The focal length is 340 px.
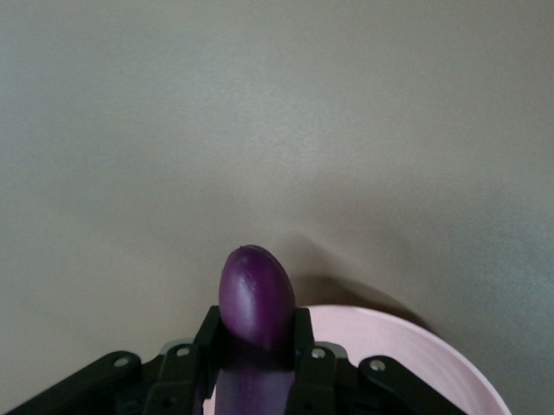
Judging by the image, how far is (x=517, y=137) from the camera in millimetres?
188

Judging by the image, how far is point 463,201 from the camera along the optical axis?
0.20 metres

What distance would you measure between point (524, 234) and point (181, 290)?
0.713 feet

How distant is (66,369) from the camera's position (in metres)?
0.26

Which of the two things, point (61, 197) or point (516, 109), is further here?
point (61, 197)

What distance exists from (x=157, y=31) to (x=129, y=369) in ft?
0.69

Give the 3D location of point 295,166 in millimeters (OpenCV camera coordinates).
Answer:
(12, -26, 215)

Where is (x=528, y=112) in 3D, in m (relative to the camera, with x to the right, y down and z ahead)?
(0.139, -0.053, 0.186)

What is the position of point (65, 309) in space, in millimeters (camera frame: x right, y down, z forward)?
(-164, 79, 260)

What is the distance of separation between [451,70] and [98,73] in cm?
23.1

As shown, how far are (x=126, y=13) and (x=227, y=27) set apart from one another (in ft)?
0.24

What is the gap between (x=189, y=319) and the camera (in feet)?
0.78

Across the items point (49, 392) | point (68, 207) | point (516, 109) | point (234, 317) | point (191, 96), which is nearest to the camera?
point (49, 392)

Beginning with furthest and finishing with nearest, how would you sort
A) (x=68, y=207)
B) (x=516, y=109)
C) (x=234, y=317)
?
(x=68, y=207) > (x=516, y=109) > (x=234, y=317)

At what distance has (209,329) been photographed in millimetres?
137

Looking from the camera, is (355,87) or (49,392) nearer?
(49,392)

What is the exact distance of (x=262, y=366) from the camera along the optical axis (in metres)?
0.13

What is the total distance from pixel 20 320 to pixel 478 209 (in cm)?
34.2

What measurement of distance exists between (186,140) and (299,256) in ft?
0.35

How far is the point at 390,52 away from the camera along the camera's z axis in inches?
7.83

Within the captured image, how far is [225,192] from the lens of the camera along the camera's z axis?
22.5 centimetres

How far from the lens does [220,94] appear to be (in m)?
0.22
